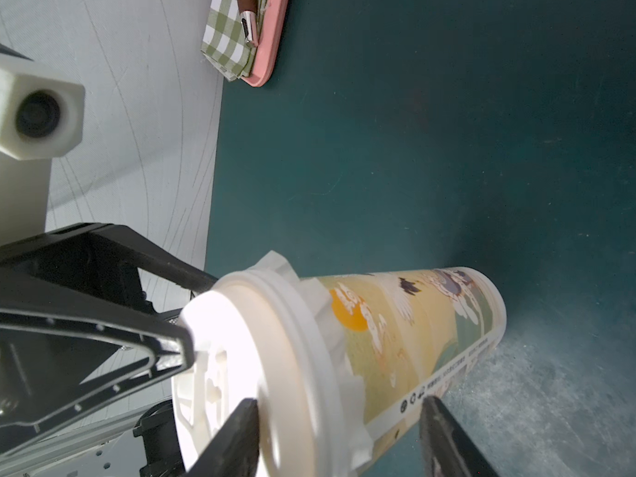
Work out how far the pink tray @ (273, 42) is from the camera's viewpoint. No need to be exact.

16 in

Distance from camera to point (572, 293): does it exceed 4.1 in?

Yes

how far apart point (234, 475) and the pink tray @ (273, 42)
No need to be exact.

17 in

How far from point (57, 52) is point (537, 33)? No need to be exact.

23 in

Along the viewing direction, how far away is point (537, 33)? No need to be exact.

7 in

